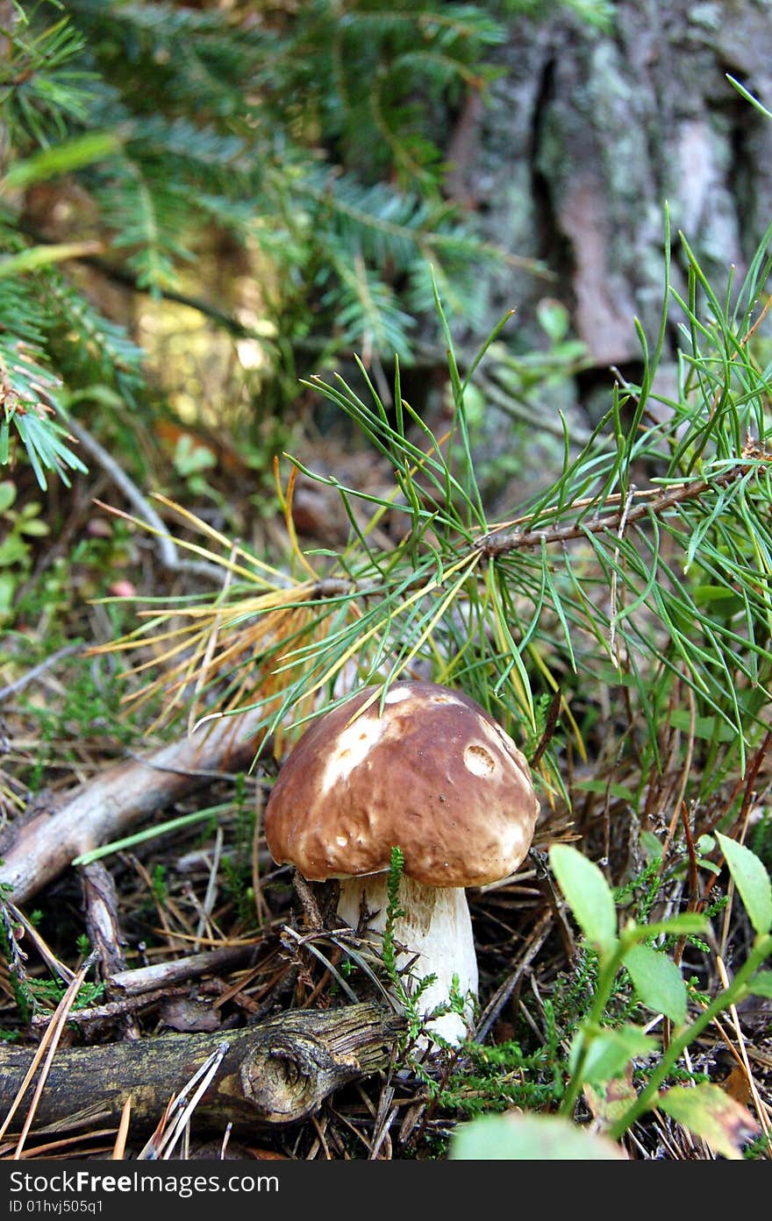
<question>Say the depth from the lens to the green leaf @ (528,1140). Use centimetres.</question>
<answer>About 20.1 centimeters</answer>
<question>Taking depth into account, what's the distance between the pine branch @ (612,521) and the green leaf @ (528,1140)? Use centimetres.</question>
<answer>About 18.5 centimeters</answer>
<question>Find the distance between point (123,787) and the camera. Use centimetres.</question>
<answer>About 41.7 centimeters</answer>
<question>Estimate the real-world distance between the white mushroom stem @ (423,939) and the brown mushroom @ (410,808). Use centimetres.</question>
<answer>About 5.6 centimeters</answer>
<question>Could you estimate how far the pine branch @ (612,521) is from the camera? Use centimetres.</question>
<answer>About 33.5 centimeters</answer>
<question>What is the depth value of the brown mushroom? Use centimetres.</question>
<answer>About 30.5 centimeters</answer>
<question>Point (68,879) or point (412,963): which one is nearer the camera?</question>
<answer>Point (412,963)</answer>
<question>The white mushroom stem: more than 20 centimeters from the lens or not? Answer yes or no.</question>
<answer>Yes</answer>
